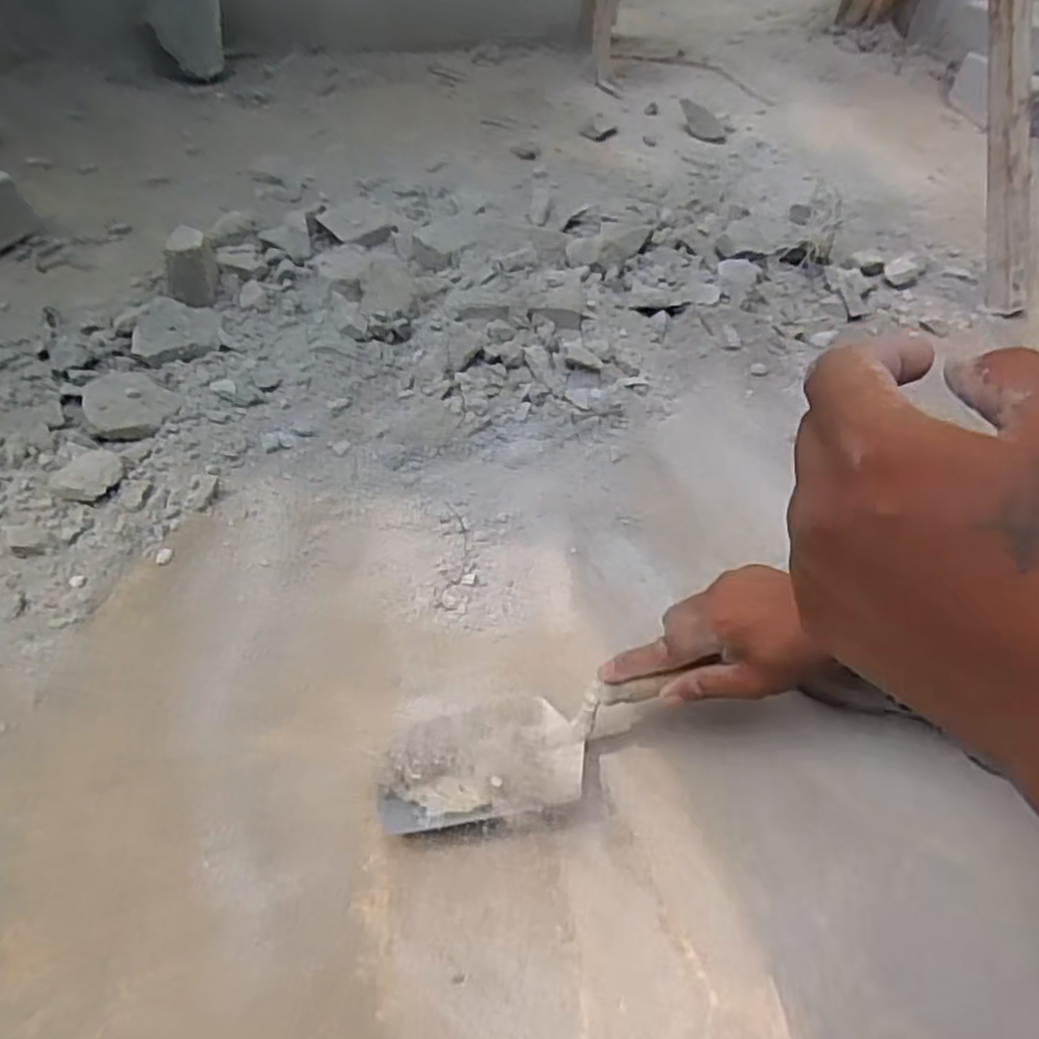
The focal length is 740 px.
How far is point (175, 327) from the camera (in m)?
0.796
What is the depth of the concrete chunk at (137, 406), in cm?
72.1
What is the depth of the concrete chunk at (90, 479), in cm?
65.4
